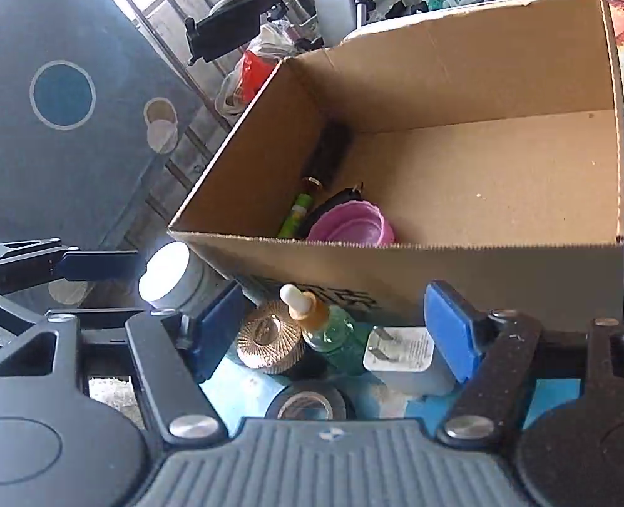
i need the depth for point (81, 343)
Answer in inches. 3.1in
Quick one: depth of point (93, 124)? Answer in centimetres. 135.3cm
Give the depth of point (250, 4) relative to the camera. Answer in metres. 1.155m
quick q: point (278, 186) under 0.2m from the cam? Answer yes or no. no
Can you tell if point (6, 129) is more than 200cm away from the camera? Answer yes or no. no
